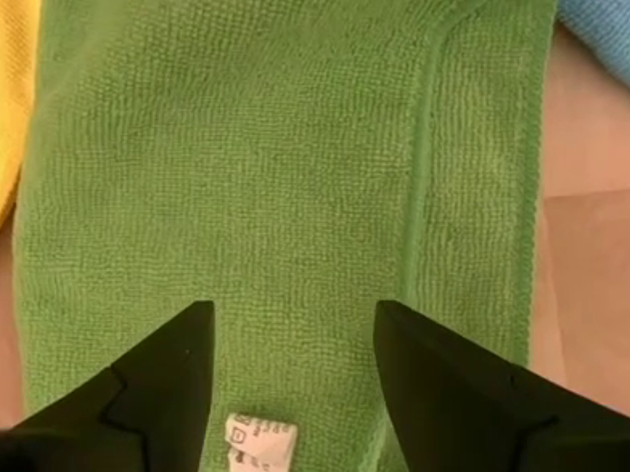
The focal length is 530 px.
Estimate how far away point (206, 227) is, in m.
0.17
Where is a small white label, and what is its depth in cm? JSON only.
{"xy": [262, 439], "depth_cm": 16.8}
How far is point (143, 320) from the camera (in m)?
0.17
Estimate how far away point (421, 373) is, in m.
0.09
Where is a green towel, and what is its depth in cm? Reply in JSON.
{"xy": [283, 153], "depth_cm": 16.5}
